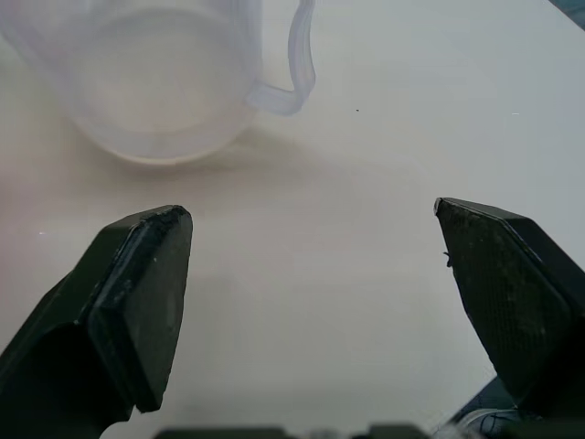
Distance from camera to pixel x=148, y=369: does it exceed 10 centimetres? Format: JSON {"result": false}
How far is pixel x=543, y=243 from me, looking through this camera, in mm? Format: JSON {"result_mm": 65}
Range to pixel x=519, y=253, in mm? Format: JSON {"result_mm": 65}
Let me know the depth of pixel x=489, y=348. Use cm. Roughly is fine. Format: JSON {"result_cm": 7}
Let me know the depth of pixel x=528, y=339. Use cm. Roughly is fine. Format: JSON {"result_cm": 6}
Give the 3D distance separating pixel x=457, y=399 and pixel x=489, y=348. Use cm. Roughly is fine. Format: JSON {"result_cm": 6}
